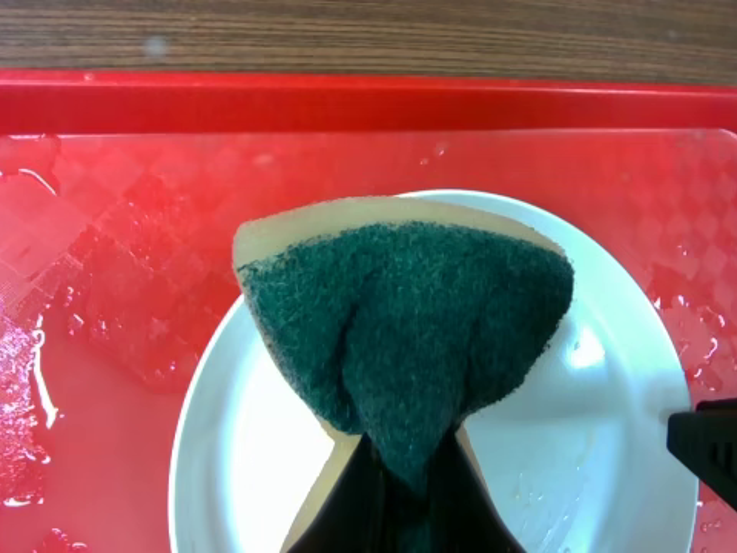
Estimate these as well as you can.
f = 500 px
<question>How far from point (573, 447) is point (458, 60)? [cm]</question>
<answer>approximately 16.6 centimetres</answer>
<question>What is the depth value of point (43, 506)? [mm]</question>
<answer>approximately 155 millimetres</answer>
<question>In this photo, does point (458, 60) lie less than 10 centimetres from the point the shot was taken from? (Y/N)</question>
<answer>N</answer>
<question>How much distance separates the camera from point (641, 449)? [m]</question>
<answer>approximately 0.189 metres</answer>
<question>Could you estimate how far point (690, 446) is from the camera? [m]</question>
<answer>approximately 0.168 metres</answer>
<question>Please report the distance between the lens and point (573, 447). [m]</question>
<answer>approximately 0.188 metres</answer>
